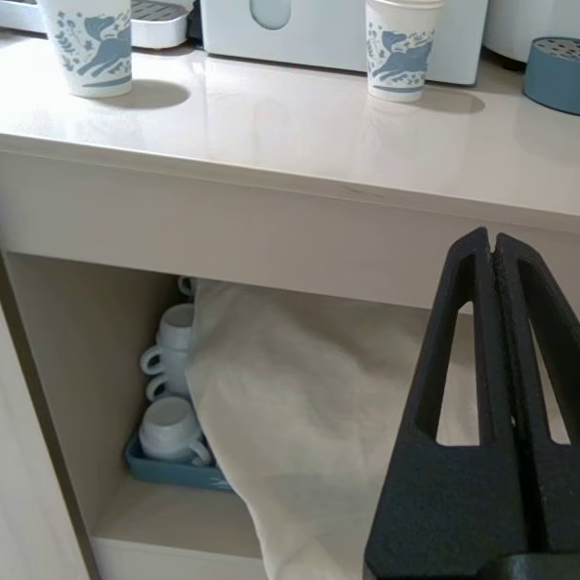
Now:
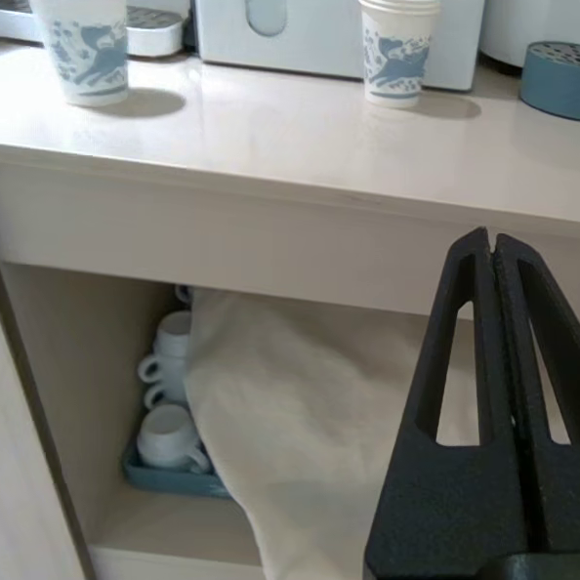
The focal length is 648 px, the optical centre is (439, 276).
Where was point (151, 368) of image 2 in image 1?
[154, 360]
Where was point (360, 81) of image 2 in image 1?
[364, 75]
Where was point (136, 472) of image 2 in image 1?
[137, 463]
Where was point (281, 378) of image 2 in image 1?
[282, 371]
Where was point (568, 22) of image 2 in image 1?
[573, 18]
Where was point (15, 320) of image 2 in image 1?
[17, 310]
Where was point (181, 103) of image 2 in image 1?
[184, 95]
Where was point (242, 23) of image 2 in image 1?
[246, 16]
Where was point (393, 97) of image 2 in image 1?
[397, 91]
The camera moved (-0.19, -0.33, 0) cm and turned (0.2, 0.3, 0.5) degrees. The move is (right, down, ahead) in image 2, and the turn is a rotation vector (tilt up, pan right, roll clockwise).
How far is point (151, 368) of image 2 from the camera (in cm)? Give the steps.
Match in image 1: (154, 360)
Lens distortion: small
Without the rotation = (154, 360) rotated by (-0.2, -0.3, -0.5) degrees = (151, 365)
Shift in y = 365 - 368 = -3 px, too small to triangulate
Depth ≈ 80.7 cm
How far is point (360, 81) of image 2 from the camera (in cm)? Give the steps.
Match in image 1: (364, 75)
Lens distortion: small
Without the rotation = (364, 75) rotated by (-0.2, -0.3, -0.5) degrees = (359, 78)
Shift in y = 78 - 81 = -3 px, too small to triangulate
Depth ≈ 66.6 cm
